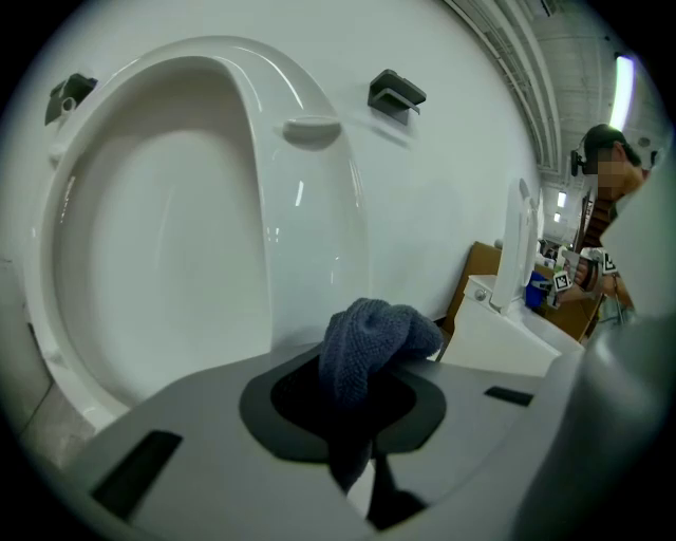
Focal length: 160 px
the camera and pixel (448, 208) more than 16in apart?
yes
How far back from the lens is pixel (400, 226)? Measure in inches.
about 22.3in
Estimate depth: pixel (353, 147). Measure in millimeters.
about 402mm
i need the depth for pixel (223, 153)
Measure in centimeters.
about 9.8cm
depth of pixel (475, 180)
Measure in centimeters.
about 67.7cm
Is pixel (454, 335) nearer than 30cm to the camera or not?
no
